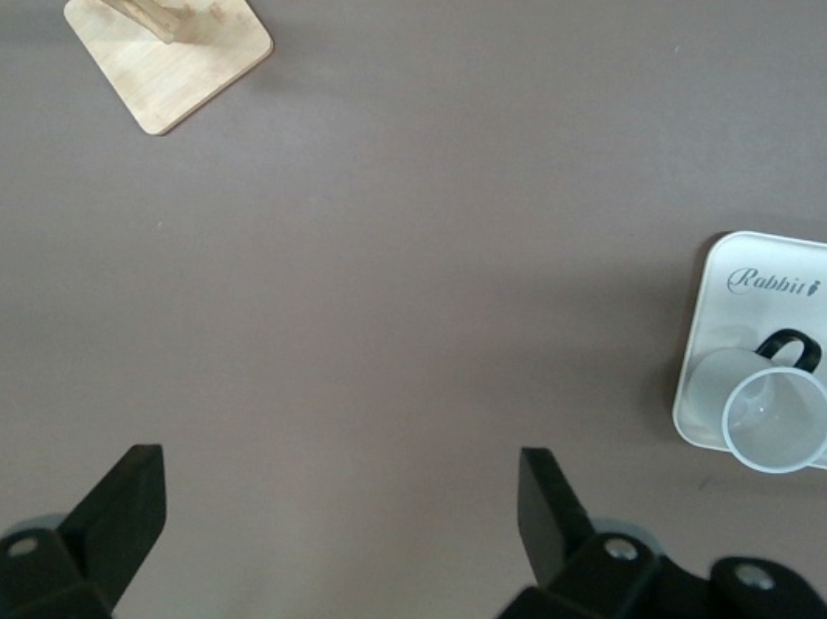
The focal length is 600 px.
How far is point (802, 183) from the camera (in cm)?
58.4
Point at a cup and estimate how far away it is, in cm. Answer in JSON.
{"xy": [771, 413], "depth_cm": 58.5}
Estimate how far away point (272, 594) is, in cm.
66.3
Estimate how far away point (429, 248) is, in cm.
61.6
